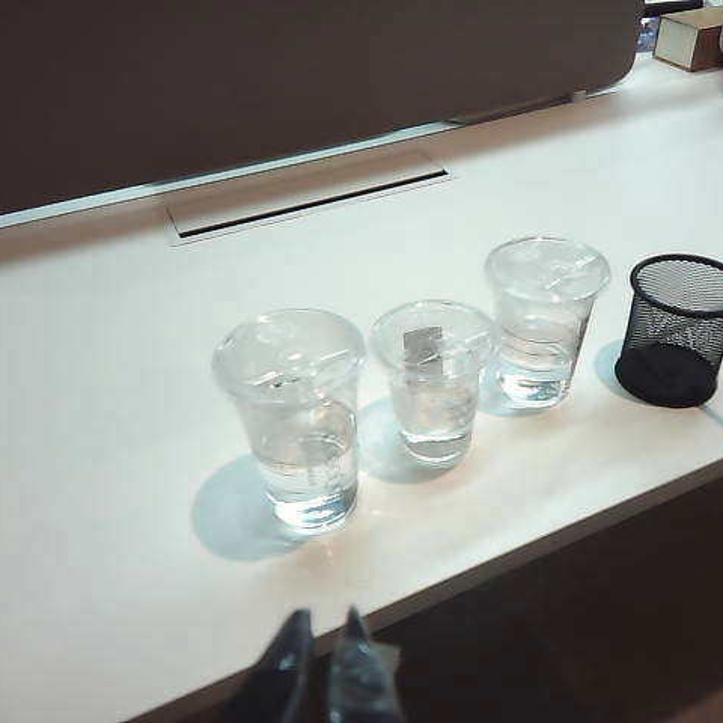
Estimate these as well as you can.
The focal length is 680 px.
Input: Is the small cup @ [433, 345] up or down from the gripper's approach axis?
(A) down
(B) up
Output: (A) down
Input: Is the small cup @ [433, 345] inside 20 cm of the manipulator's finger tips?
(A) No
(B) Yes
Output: (A) No
